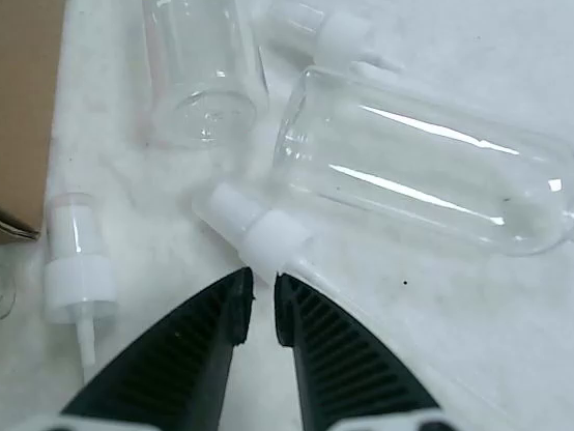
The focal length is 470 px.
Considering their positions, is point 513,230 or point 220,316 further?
point 513,230

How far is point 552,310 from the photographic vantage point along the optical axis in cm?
17.0

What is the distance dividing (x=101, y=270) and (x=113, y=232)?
0.017 meters

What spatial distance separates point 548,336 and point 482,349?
0.025 m

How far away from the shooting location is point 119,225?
18.2cm

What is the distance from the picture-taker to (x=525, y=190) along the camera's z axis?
18.6 centimetres

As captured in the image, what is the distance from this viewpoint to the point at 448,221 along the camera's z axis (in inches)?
7.18

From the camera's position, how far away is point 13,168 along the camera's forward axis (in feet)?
0.545

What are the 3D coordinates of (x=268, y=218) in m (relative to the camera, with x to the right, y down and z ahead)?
(-0.007, 0.001, 0.170)

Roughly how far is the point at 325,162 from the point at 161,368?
0.118 meters

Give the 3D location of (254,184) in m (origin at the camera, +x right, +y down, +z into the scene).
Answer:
(-0.013, -0.012, 0.188)

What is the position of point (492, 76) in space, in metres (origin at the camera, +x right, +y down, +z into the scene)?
(0.090, -0.061, 0.208)

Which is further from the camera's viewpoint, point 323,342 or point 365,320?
point 365,320

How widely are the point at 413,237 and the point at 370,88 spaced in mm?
69

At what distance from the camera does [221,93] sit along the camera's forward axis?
18.8cm

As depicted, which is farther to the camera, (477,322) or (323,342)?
(477,322)

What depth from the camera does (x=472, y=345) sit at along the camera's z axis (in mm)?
166

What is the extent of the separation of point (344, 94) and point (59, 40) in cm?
13.1

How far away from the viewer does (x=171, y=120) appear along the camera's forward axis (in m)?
0.193

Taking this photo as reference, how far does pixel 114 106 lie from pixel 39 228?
61 mm

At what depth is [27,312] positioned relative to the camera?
169 mm
